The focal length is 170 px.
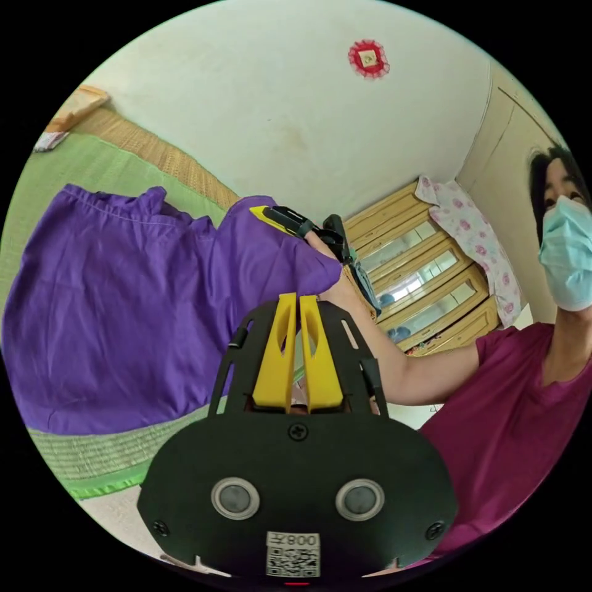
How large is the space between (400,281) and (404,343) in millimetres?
852

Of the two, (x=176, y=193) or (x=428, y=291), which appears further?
(x=428, y=291)

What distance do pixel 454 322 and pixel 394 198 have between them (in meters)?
1.918

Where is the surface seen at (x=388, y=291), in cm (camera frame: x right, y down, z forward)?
(122.1, -12.8, 215.5)

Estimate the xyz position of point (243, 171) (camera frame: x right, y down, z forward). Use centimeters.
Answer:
(-39.6, -94.7, 101.6)

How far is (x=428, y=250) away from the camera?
1.889 metres

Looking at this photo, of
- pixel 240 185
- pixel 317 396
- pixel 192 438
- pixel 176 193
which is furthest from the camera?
pixel 240 185

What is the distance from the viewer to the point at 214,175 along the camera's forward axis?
36.41 inches

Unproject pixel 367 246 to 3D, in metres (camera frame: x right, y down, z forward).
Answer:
(0.930, -0.743, 2.167)

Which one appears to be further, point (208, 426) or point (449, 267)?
point (449, 267)

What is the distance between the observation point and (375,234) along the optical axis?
2.124 meters

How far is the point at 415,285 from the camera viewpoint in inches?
78.80

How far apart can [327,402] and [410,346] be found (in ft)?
8.440

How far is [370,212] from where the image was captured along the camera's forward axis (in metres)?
2.161

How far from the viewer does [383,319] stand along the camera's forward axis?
7.164ft

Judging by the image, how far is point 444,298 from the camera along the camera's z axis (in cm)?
183.4

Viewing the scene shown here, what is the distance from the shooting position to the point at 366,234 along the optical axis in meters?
2.172

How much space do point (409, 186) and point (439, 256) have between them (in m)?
1.135

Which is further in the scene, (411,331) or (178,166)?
(411,331)

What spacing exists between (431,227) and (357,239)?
1107 millimetres

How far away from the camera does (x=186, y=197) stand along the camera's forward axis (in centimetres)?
60.1

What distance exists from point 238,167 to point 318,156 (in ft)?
2.206

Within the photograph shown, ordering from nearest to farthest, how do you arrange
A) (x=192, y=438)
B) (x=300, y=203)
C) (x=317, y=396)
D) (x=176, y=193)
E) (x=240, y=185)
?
1. (x=192, y=438)
2. (x=317, y=396)
3. (x=176, y=193)
4. (x=240, y=185)
5. (x=300, y=203)
